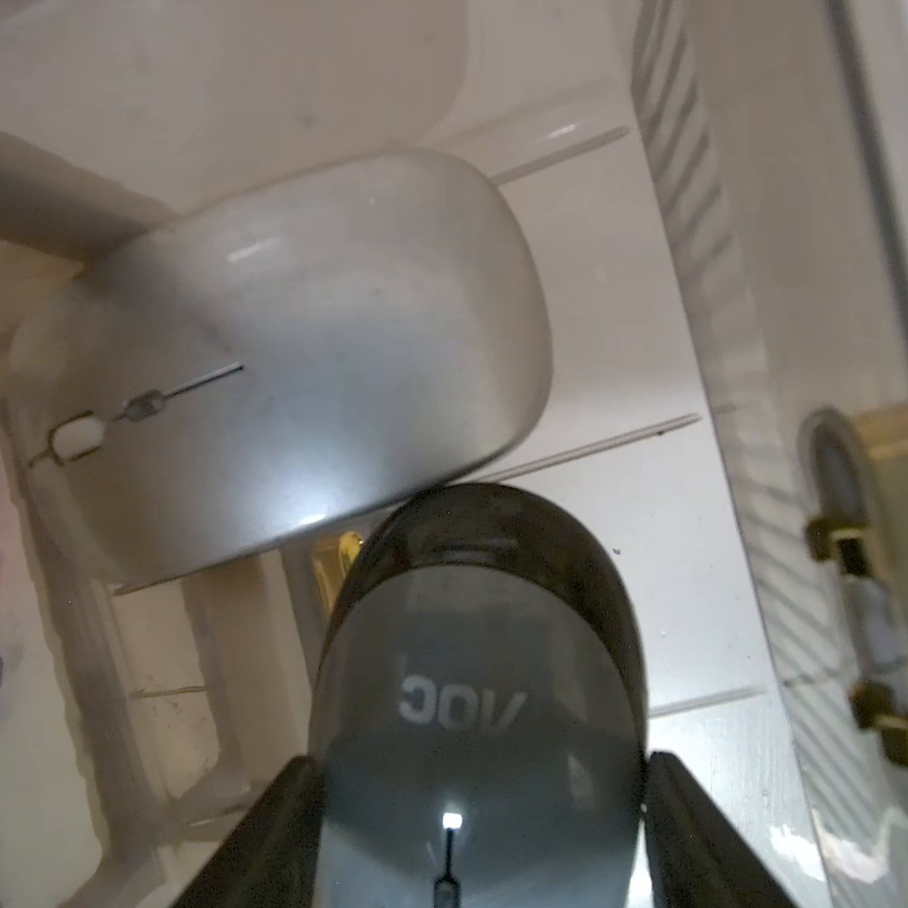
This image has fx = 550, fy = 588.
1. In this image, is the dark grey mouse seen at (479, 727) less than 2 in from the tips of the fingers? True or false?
true
